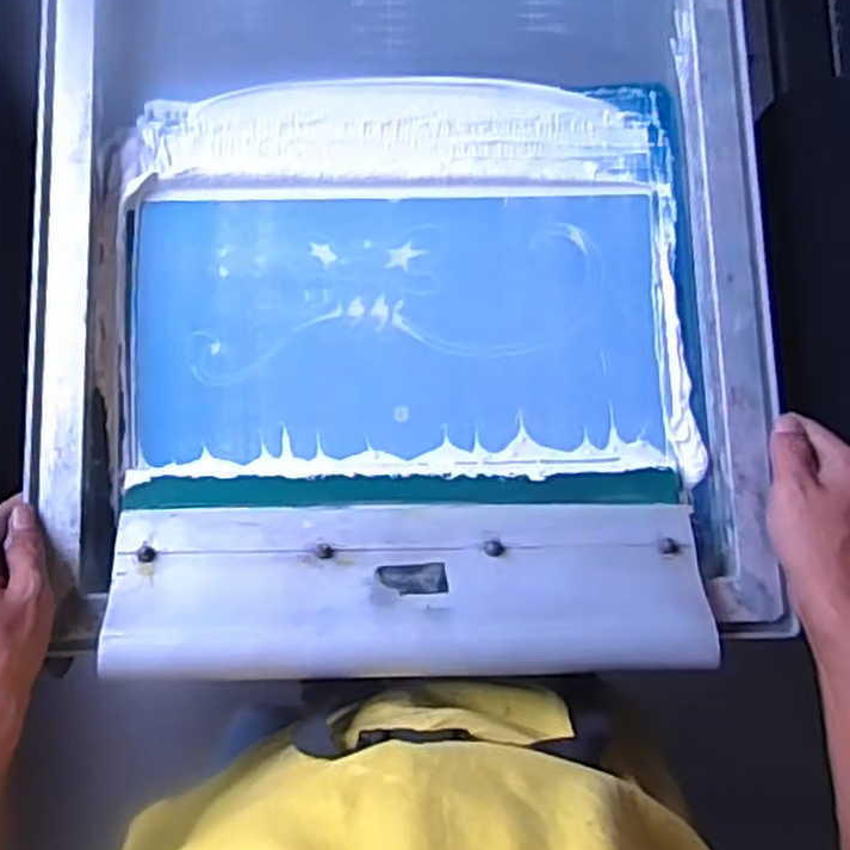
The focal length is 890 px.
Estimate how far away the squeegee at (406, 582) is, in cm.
53.9
